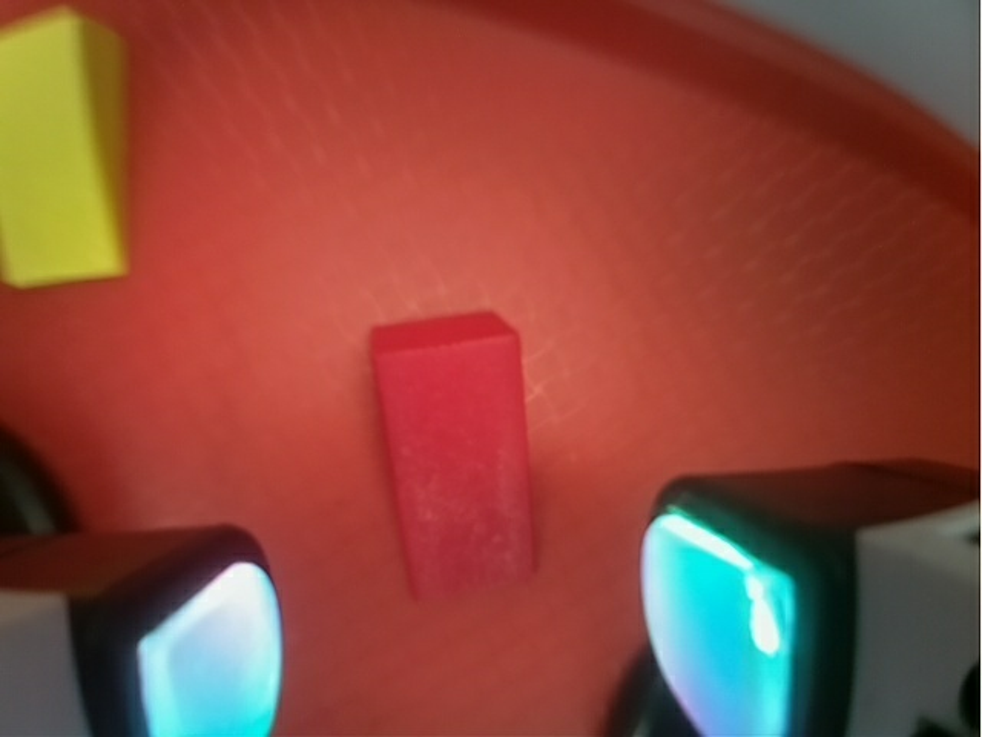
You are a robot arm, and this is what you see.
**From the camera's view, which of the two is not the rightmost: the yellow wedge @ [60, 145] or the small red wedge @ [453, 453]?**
the yellow wedge

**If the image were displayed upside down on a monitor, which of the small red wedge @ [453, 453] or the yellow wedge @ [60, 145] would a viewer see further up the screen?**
the small red wedge

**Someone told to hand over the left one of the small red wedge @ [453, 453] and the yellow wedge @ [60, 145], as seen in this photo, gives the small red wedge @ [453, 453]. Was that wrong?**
yes

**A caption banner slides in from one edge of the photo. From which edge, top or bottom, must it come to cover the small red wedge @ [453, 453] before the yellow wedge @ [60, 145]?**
bottom

